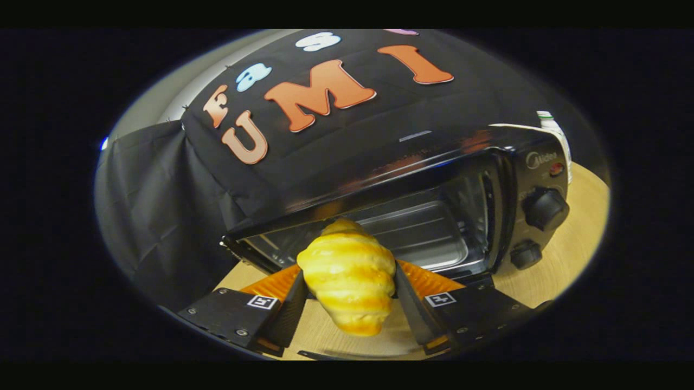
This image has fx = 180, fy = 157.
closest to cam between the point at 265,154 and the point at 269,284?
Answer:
The point at 269,284 is closest.
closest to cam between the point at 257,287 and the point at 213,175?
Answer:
The point at 257,287 is closest.
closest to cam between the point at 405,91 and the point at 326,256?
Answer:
The point at 326,256 is closest.
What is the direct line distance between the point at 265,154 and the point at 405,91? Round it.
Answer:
My estimate is 0.66 m.
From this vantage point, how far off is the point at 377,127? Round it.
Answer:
0.58 m.
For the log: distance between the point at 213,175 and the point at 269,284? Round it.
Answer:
~1.07 m
